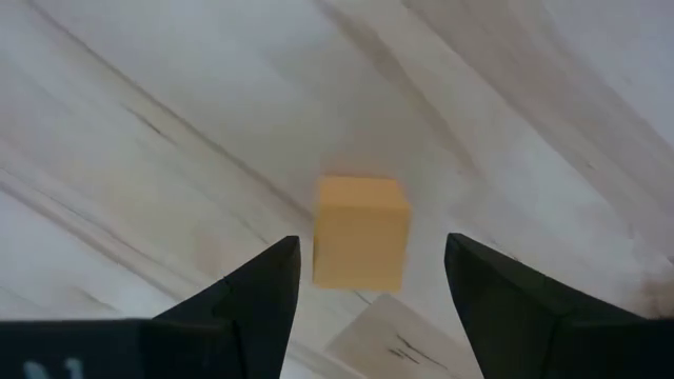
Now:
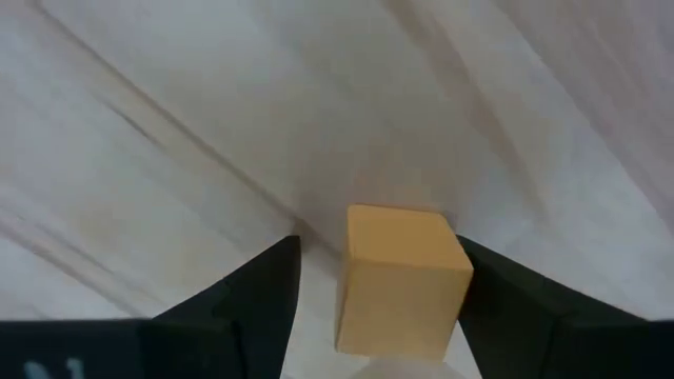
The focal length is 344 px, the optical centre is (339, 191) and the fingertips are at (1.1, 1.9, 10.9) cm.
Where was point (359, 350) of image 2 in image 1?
[333, 285]
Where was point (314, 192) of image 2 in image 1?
[292, 168]
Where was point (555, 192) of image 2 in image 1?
[482, 156]
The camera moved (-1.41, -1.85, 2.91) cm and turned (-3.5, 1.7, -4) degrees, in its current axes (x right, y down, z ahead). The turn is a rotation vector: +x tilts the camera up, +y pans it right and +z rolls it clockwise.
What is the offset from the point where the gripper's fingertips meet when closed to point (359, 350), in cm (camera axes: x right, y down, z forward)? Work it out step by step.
In image 1: (333, 285)
Lens distortion: small
Without the rotation = (333, 285) rotated by (3.5, -1.7, 4) degrees = (317, 262)
Parallax in y = 262 - 350 = -88 px
Pixels from centre = 262 - 191 = 71 px
Depth = (focal length × move down - pixels from centre × move ahead) / parallax = (344 × (-1.85) - 71 × 2.91) / (-88) = (-636.4 - 206.61) / (-88) = -843.01 / (-88) = 9.6 cm
Right of the camera = (x - centre x) × depth / focal length = (359 - 339) × 9.6 / 344 = 0.6 cm
Down from the camera = (y - centre y) × depth / focal length = (350 - 191) × 9.6 / 344 = 4.4 cm
From the fingertips = (right, down, depth) - fingertips = (0.6, 4.4, 9.6) - (1.1, 1.9, 10.9) = (-0.5, 2.5, -1.3) cm
Would closing now pinch that exact spot? no
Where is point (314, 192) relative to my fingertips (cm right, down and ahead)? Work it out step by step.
In image 1: (292, 168)
Lens distortion: small
Without the rotation = (292, 168) rotated by (3.5, -1.7, 4) degrees = (284, 143)
Parallax in y = 143 - 192 = -49 px
Pixels from centre = 143 - 191 = -48 px
Depth = (focal length × move down - pixels from centre × move ahead) / parallax = (344 × (-1.85) - (-48) × 2.91) / (-49) = (-636.4 - (-139.68)) / (-49) = -496.72 / (-49) = 10.1 cm
Right of the camera = (x - centre x) × depth / focal length = (314 - 339) × 10.1 / 344 = -0.7 cm
Down from the camera = (y - centre y) × depth / focal length = (192 - 191) × 10.1 / 344 = 0.0 cm
From the fingertips = (right, down, depth) - fingertips = (-0.7, 0.0, 10.1) - (1.1, 1.9, 10.9) = (-1.8, -1.9, -0.8) cm
Would closing now pinch that exact spot? no
